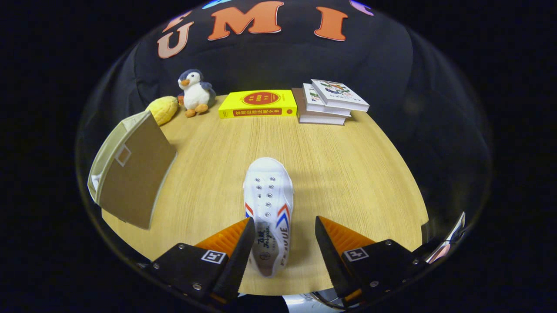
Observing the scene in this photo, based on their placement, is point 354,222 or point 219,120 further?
point 219,120

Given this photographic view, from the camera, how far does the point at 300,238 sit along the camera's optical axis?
0.206 metres

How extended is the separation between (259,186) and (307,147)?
0.188 metres

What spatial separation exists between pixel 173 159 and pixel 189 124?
0.184 meters

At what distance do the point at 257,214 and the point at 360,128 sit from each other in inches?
16.77

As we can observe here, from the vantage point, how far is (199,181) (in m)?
0.276

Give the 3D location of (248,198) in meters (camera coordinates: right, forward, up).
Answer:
(-0.050, 0.198, -0.061)

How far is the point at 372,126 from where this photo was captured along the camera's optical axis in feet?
1.403

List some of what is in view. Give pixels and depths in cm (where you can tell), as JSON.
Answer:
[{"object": "yellow book", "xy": [258, 104], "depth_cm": 42.2}, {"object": "plush penguin", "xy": [196, 93], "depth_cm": 39.5}, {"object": "white shoe", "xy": [269, 208], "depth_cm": 18.7}, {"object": "yellow plush toy", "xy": [163, 110]}, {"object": "light wooden table", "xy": [340, 174], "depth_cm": 29.6}, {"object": "storage box", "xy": [130, 174]}]

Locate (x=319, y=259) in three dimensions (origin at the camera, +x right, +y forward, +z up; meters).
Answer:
(0.060, 0.177, -0.186)

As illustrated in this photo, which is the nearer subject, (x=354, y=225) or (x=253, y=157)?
(x=354, y=225)

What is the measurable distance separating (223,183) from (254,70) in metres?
0.610

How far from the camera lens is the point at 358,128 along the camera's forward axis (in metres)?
0.410

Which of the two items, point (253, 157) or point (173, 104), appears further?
point (173, 104)

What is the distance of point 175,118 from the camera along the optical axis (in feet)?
1.486

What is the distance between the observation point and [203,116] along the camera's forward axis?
447 millimetres

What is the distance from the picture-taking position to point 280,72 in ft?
1.793

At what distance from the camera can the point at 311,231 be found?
0.215 meters
